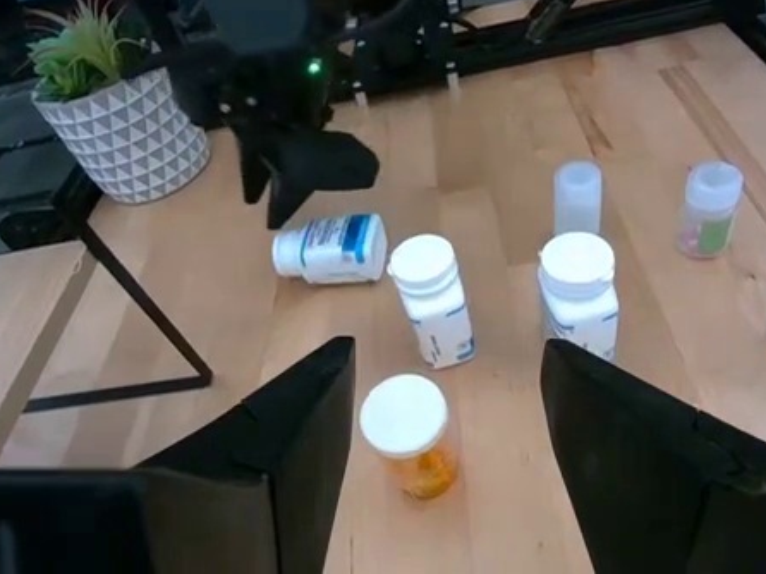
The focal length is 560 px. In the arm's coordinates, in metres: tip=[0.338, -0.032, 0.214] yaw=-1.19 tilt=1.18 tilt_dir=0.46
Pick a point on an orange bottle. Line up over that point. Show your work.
Orange bottle: pixel (409, 433)
Going straight down, the gripper lands: below the picture
Offset right in the picture ≈ -0.038 m
Offset up in the picture ≈ 0.082 m
Picture right, in the arm's axes = (cos(yaw), sin(yaw)) = (cos(-1.19), sin(-1.19)) = (0.372, -0.928)
Picture up, in the arm's axes = (-sin(yaw), cos(yaw)) = (0.928, 0.372)
Move = offset right × picture right + offset up × picture up = -0.038 × (0.372, -0.928) + 0.082 × (0.928, 0.372) = (0.062, 0.066) m
Target = tip + move = (0.338, -0.032) + (0.062, 0.066) = (0.400, 0.034) m
Distance to move = √(0.062² + 0.066²) = 0.091 m
Lined up already (within 0.02 m)? 0.091 ≥ 0.02, so no
